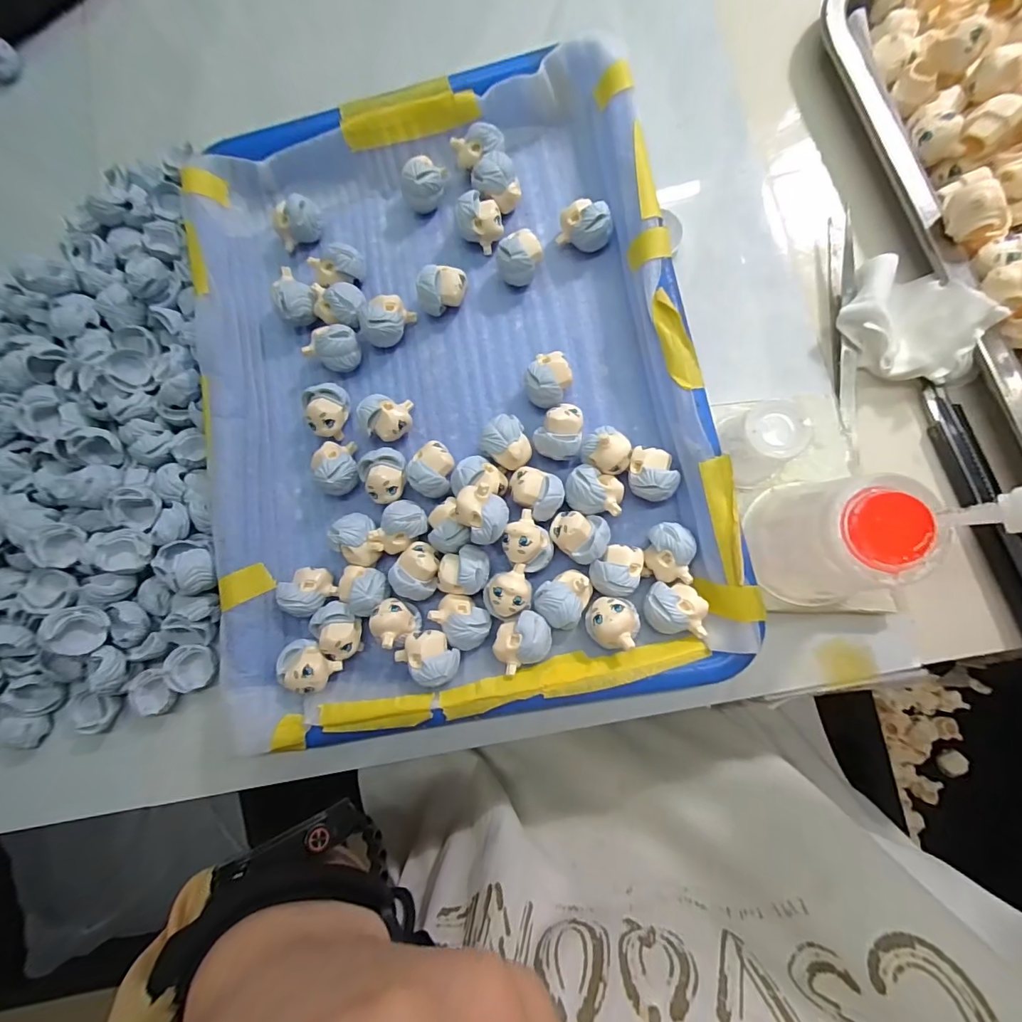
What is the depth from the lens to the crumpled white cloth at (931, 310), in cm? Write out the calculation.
Opposite edges: (844, 305), (972, 365)
Physical size parallel to the image plane ≈ 6.9 cm
Apparent size = √((972 - 844)² + (365 - 305)²) = 141 px
Focal length ≈ 460 px
Depth = focal length × physical size / apparent size = 460 × 6.9 / 141 = 22.5 cm
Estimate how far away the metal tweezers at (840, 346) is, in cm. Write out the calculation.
Opposite edges: (847, 210), (846, 435)
Physical size parallel to the image plane ≈ 11.5 cm
Apparent size = √((847 - 846)² + (435 - 210)²) = 225 px
Depth = focal length × physical size / apparent size = 460 × 11.5 / 225 = 23.5 cm
